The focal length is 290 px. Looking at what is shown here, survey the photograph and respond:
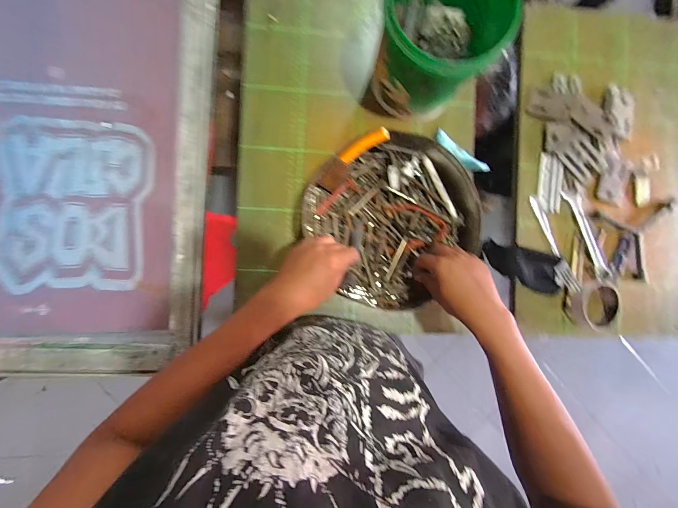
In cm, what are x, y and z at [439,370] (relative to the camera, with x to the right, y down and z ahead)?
(49.4, 57.0, 141.6)

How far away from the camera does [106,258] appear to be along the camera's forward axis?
0.452 meters

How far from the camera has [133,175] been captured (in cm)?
45.8

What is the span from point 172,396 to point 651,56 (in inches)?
37.52

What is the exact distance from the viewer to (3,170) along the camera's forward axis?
1.438ft

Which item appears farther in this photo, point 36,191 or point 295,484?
point 36,191

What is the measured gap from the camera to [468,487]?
0.733ft

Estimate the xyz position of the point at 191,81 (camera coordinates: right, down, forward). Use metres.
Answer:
(-0.225, -0.264, 0.439)

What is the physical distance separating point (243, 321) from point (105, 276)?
0.895 ft

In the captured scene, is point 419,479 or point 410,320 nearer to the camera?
point 419,479

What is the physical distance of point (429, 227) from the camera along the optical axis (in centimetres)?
48.4

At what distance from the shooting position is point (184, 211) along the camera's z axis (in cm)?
43.6

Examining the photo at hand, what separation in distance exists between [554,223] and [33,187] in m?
0.856

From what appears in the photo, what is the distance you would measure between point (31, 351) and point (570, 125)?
931mm

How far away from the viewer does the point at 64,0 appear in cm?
44.8

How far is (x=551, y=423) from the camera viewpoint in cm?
32.6

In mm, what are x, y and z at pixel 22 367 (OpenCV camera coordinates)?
(-464, 165, 422)

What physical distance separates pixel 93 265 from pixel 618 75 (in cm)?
99.0

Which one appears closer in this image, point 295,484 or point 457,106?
point 295,484

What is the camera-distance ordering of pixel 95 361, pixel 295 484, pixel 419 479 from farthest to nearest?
pixel 95 361 > pixel 419 479 > pixel 295 484

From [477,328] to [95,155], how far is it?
2.010 feet

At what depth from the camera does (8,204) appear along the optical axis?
1.445ft

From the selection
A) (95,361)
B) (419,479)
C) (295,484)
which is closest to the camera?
(295,484)
